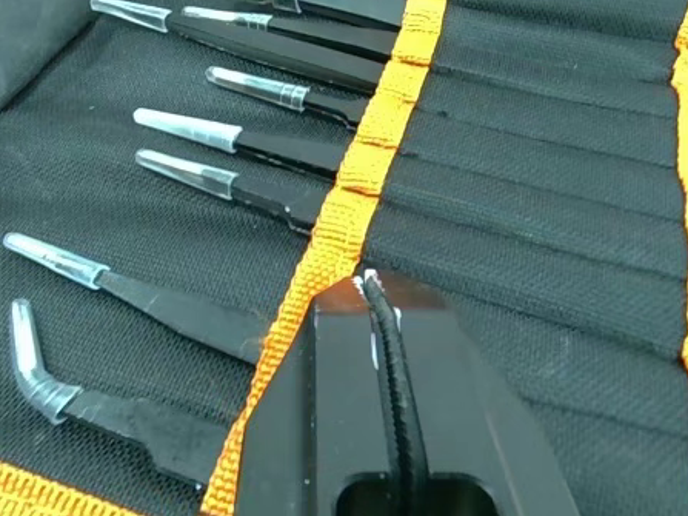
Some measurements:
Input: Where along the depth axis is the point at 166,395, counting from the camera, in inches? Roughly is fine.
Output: 4 inches, roughly.
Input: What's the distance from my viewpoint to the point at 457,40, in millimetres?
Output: 144 millimetres, roughly.
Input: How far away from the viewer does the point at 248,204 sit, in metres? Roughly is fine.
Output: 0.12 metres or so.
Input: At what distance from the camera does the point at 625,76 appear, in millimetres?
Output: The camera is 140 millimetres from the point at 625,76.
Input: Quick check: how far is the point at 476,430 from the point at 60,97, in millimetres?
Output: About 126 millimetres.
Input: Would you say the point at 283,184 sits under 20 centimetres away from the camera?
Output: Yes.
